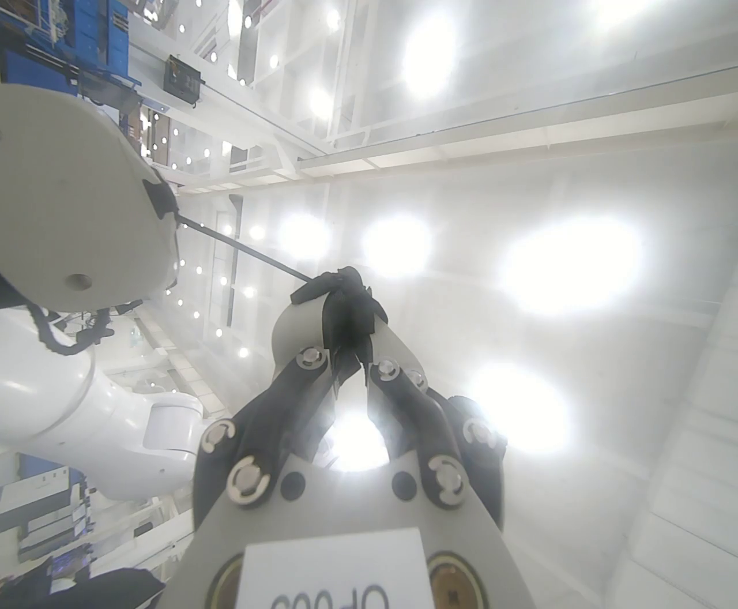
Depth to the spot at (430, 164), please. I need it in metres.
Answer: Around 4.51 m.
Tell me the distance from the camera to the spot at (638, 338). I need it in metres.
Answer: Around 3.44 m.
camera to the spot at (589, 368) distance pls
I need it in metres.
Answer: Around 3.75 m.
In this picture, how far from the camera is the spot at (362, 158) (metres)?
Answer: Around 4.74 m.
Checking: how far is the spot at (286, 218) from the spot at (362, 158) (metres)?
Answer: Around 2.35 m.
Camera-to-spot at (286, 218) range (metres)?
Answer: Around 6.13 m.
How far away from the viewer does the spot at (579, 26) sit (metres)?
Answer: Around 2.98 m.
